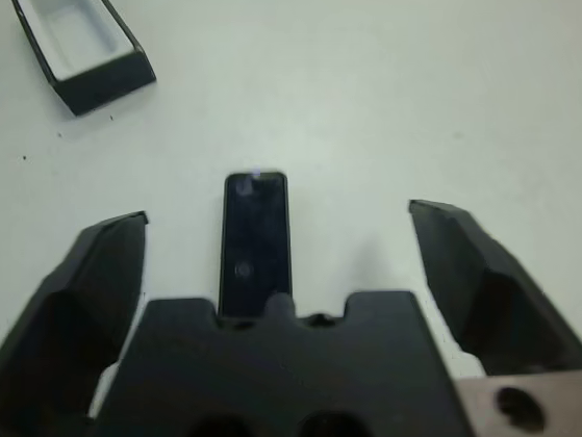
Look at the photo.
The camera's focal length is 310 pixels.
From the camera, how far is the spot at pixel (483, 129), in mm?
173 millimeters
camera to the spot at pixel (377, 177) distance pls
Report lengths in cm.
15.9 centimeters
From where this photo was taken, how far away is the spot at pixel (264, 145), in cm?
16.6 centimeters
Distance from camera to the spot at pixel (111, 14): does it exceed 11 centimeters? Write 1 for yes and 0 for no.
1
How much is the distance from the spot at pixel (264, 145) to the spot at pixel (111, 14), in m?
0.120 meters
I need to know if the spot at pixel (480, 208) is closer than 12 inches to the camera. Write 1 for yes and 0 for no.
1
